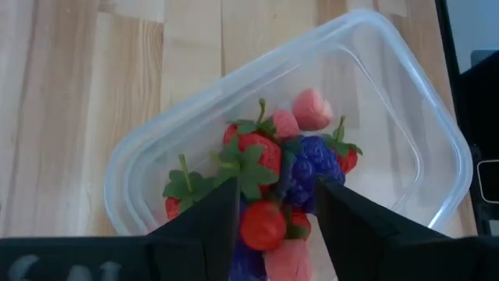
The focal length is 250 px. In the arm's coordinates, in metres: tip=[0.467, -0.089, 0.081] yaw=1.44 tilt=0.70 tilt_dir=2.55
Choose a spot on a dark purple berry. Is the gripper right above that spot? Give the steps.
Dark purple berry: pixel (310, 168)
Where the gripper would land: (255, 191)
Error right in the image: about 0.037 m
Error up in the image: about 0.014 m
Image right, in the arm's axes = (cos(yaw), sin(yaw)) = (cos(1.44), sin(1.44)) = (0.130, 0.991)
Image up, in the arm's axes = (-sin(yaw), cos(yaw)) = (-0.991, 0.130)
Move = error right * image right + error up * image up = 0.037 * (0.130, 0.991) + 0.014 * (-0.991, 0.130) = (-0.009, 0.038) m
New position = tip + move = (0.467, -0.089) + (-0.009, 0.038) = (0.458, -0.051) m
Length of the move = sqrt((-0.009)^2 + 0.038^2) = 0.039 m
Lined up (within 0.02 m)? 0.039 >= 0.02, so no
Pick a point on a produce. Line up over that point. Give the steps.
Produce: pixel (268, 159)
Where the gripper would land: (255, 191)
Error right in the image: about 0.008 m
Error up in the image: about 0.017 m
Image right, in the arm's axes = (cos(yaw), sin(yaw)) = (cos(1.44), sin(1.44)) = (0.130, 0.991)
Image up, in the arm's axes = (-sin(yaw), cos(yaw)) = (-0.991, 0.130)
Move = error right * image right + error up * image up = 0.008 * (0.130, 0.991) + 0.017 * (-0.991, 0.130) = (-0.016, 0.010) m
New position = tip + move = (0.467, -0.089) + (-0.016, 0.010) = (0.451, -0.079) m
Length of the move = sqrt((-0.016)^2 + 0.010^2) = 0.019 m
Lined up already (within 0.02 m)? 0.019 < 0.02, so yes
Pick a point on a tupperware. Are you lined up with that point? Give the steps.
Tupperware: pixel (405, 117)
Where the gripper would land: (255, 191)
Error right in the image: about 0.183 m
Error up in the image: about 0.082 m
Image right, in the arm's axes = (cos(yaw), sin(yaw)) = (cos(1.44), sin(1.44)) = (0.130, 0.991)
Image up, in the arm's axes = (-sin(yaw), cos(yaw)) = (-0.991, 0.130)
Move = error right * image right + error up * image up = 0.183 * (0.130, 0.991) + 0.082 * (-0.991, 0.130) = (-0.057, 0.192) m
New position = tip + move = (0.467, -0.089) + (-0.057, 0.192) = (0.410, 0.103) m
Length of the move = sqrt((-0.057)^2 + 0.192^2) = 0.200 m
Lined up (within 0.02 m)? 0.200 >= 0.02, so no
